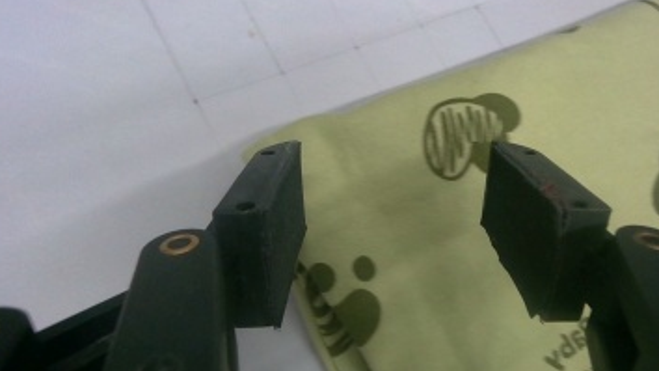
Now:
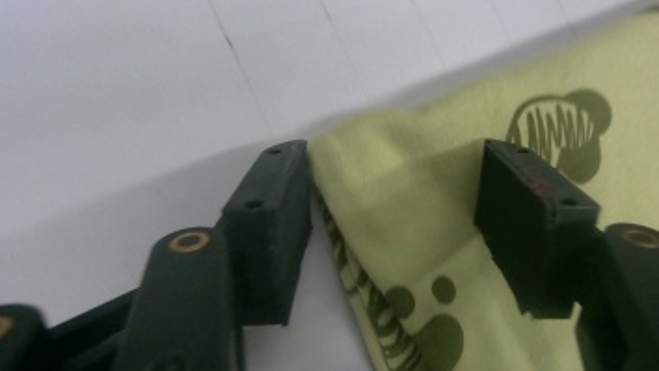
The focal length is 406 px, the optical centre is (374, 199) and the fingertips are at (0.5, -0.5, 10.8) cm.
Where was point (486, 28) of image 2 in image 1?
[423, 61]
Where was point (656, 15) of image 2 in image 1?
[569, 35]
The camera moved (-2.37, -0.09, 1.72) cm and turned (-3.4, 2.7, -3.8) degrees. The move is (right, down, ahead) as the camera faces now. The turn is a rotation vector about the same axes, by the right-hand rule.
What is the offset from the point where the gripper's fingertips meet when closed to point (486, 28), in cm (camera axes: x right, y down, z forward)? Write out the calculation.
In image 1: (423, 61)
Lens distortion: small
Corrected for the turn = (423, 61) rotated by (3.4, -2.7, 3.8) degrees = (415, 37)
Parallax in x = 415 - 486 = -71 px
Pixels from centre = 415 - 374 = 41 px
Depth = (focal length · move right - pixels from centre · move ahead) / parallax = (406 · (-2.37) - 41 · 1.72) / (-71) = (-962.22 - 70.52) / (-71) = -1032.74 / (-71) = 14.5 cm
Right of the camera = (x - centre x) · depth / focal length = (486 - 374) · 14.5 / 406 = 4.0 cm
Down from the camera = (y - centre y) · depth / focal length = (28 - 199) · 14.5 / 406 = -6.1 cm
From the fingertips = (right, down, depth) - fingertips = (4.0, -6.1, 14.5) - (0.5, -0.5, 10.8) = (3.5, -5.6, 3.7) cm
Between the fingers? no
